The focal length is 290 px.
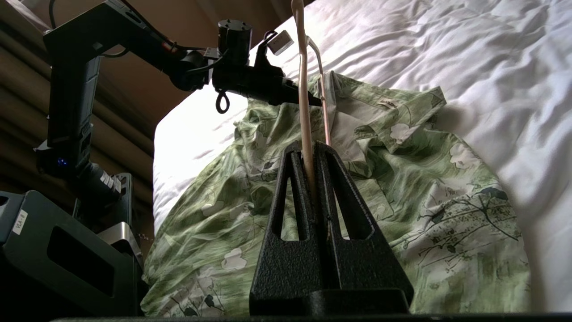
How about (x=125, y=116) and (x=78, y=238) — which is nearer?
(x=78, y=238)

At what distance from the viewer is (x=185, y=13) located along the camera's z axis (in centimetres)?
141.9

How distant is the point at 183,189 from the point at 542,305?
2.010 ft

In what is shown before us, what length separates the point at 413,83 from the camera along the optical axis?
1.644 ft

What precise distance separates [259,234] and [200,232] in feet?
0.392

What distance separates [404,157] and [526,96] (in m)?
0.179

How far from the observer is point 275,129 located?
604mm

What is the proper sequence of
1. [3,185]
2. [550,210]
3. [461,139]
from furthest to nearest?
[3,185]
[461,139]
[550,210]

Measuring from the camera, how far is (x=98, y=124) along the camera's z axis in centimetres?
146.2

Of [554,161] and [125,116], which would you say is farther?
[125,116]

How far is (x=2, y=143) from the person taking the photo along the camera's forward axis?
130.2 cm

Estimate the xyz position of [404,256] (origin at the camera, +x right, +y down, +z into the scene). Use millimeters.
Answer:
(137, 108, 325)

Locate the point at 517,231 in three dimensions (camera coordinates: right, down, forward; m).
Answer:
(0.235, 0.070, 0.281)

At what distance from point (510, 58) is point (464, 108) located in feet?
0.376

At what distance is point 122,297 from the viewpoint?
1.622 ft

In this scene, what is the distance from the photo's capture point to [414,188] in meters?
0.352

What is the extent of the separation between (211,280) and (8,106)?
1444mm

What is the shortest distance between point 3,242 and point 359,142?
0.457 metres

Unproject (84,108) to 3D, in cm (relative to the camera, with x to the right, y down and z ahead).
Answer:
(-40.0, -10.7, 56.3)

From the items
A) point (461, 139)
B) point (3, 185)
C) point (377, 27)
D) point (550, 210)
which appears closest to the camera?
point (550, 210)

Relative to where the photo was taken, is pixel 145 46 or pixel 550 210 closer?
pixel 550 210

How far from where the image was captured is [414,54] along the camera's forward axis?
0.546 m

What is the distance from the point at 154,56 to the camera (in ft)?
1.637
